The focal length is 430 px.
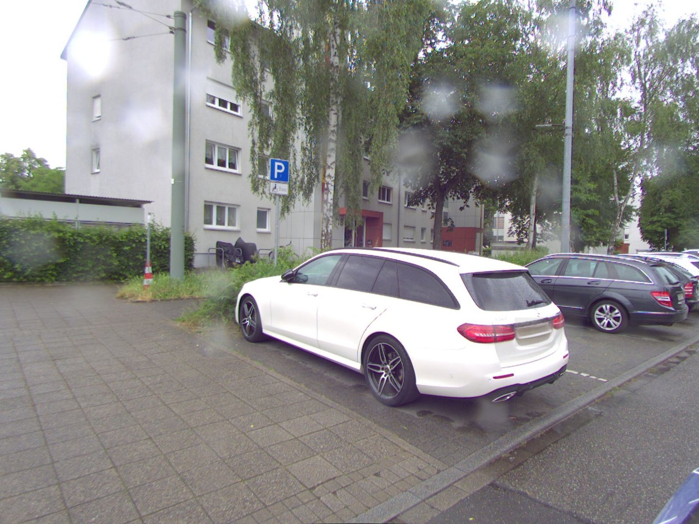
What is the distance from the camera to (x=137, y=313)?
7.90m

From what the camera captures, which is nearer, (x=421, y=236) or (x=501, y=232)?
(x=421, y=236)

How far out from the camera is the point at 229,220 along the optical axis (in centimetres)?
2105

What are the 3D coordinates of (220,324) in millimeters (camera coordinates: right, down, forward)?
(-2127, 989, 7224)

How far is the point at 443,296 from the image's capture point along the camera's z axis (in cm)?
401

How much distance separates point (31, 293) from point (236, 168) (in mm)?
12376

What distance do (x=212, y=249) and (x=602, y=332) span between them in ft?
52.8

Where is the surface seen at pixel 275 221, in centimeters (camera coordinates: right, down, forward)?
(-388, -208, 2295)

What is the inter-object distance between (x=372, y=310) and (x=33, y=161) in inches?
3200

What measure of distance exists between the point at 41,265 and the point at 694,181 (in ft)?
119

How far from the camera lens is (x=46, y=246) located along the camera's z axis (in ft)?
37.5

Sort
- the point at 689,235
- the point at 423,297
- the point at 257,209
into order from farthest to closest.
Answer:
the point at 689,235 > the point at 257,209 > the point at 423,297

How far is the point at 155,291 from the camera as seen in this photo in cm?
970

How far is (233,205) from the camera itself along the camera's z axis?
820 inches

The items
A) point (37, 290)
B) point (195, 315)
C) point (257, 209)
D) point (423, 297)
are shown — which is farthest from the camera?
point (257, 209)

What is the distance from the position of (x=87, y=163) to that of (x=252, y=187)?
1602 centimetres

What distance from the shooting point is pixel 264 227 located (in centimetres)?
2256

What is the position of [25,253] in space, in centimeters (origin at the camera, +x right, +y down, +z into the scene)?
(-820, -21, 1115)

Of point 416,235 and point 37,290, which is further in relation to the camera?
point 416,235

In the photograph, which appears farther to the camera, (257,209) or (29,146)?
(29,146)

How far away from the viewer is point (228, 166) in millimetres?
22351

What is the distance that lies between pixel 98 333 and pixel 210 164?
47.8ft

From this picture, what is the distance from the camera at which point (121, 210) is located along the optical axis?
13.6m
